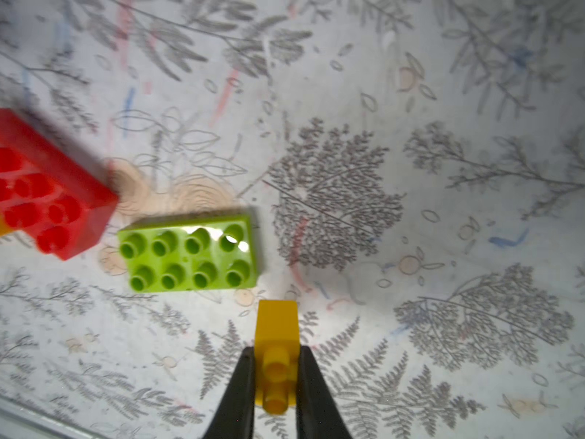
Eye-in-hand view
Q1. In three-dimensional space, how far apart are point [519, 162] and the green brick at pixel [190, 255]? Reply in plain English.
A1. It comes to 5.5in.

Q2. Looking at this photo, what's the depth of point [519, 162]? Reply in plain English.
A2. Roughly 4.0in from the viewpoint.

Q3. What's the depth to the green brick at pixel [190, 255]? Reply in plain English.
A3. 4.4in from the camera.

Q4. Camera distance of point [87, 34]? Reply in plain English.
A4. Its depth is about 3.8in.

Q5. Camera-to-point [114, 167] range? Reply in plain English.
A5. 4.4in from the camera.

